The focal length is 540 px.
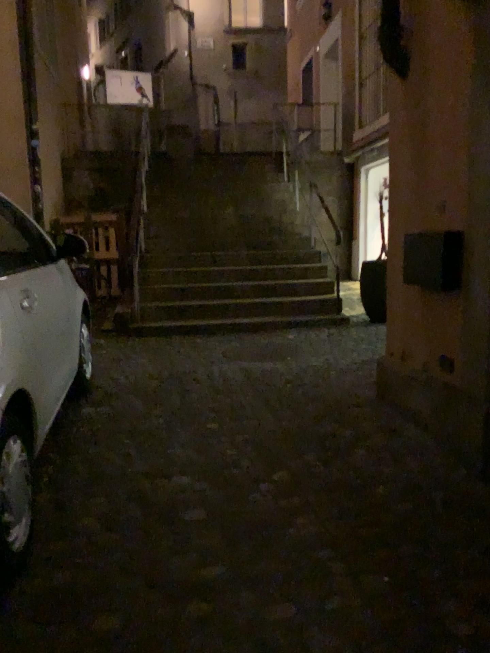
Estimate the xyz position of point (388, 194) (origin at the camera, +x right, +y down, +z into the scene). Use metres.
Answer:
(0.90, -0.79, 3.37)

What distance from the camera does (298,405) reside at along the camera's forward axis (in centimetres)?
339

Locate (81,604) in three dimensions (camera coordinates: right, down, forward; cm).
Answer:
(-53, 94, 177)

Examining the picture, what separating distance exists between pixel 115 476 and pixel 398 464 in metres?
1.37

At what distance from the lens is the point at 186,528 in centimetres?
215

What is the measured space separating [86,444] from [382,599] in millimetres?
1800

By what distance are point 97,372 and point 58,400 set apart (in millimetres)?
1211

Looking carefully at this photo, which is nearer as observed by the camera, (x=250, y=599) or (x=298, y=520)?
(x=250, y=599)

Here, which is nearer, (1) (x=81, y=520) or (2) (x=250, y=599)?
(2) (x=250, y=599)

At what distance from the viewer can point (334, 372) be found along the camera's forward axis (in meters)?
4.00

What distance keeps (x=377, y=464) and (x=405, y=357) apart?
2.70 feet

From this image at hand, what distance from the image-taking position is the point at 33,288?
241 cm

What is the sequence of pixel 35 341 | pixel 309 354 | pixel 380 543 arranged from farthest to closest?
pixel 309 354
pixel 35 341
pixel 380 543

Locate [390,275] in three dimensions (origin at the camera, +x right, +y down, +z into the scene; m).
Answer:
(0.93, -0.28, 3.39)

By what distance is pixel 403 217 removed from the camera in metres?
3.21

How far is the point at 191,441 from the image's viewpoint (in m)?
2.94

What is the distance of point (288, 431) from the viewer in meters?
3.04

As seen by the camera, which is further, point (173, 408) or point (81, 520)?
point (173, 408)

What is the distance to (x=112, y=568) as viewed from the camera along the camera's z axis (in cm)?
193

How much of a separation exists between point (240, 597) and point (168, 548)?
0.38 meters

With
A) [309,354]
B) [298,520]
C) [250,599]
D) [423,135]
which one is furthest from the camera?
[309,354]

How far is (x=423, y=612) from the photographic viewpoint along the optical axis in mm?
1695

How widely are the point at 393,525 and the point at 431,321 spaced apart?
1188 millimetres
